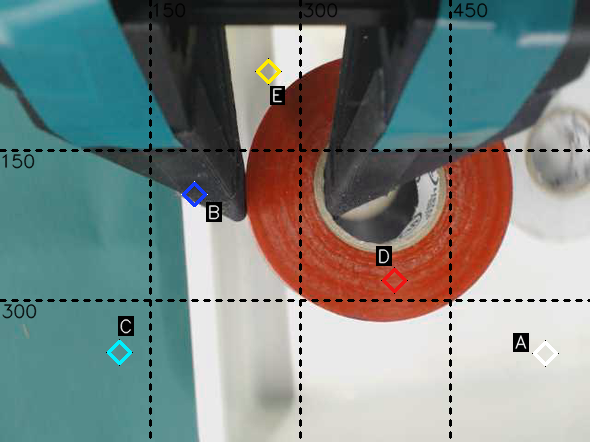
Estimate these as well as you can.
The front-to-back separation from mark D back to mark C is ninety-four millimetres.
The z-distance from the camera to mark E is two hundred forty-five millimetres.
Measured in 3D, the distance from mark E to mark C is one hundred thirty-three millimetres.
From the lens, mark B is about one hundred twenty-two millimetres away.
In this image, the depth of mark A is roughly two hundred seventy-eight millimetres.
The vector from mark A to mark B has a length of two hundred eighteen millimetres.
